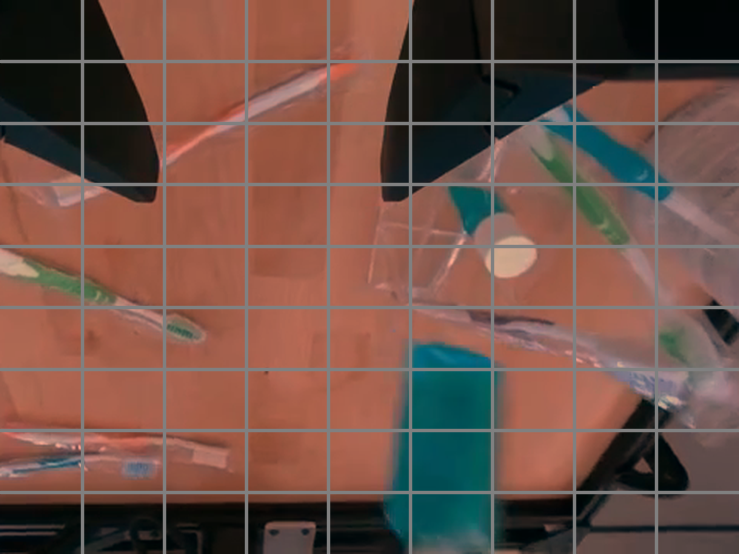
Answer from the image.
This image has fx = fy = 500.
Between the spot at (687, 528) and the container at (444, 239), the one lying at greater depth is the spot at (687, 528).
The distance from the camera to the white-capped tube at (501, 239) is 220 mm.
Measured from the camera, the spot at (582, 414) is 475 mm away.
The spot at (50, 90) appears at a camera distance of 65 mm.
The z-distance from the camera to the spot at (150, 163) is 99 mm.
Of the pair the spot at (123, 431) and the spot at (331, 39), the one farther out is the spot at (123, 431).
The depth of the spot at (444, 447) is 166 mm.
